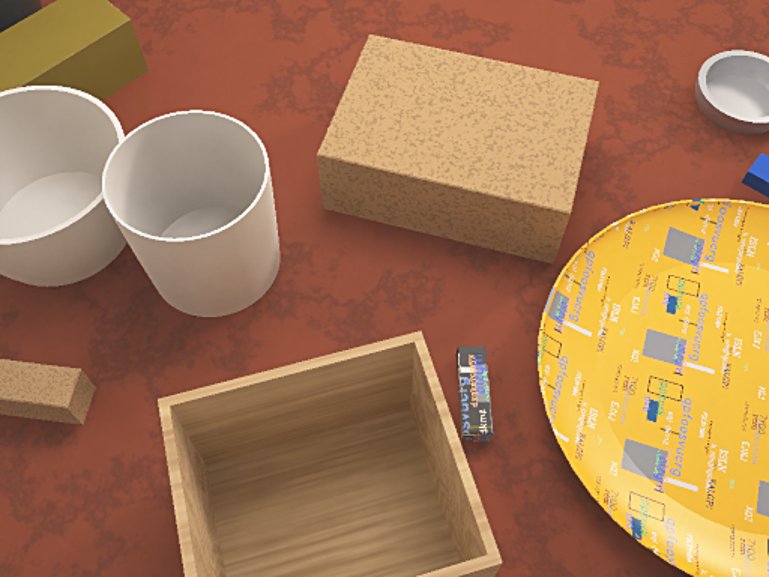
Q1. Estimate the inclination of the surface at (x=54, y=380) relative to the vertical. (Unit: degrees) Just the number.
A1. 90

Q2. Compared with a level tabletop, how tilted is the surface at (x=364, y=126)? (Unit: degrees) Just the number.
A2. 0

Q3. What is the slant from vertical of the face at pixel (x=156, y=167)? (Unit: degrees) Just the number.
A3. 2

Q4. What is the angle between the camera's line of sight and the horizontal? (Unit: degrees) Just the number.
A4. 60

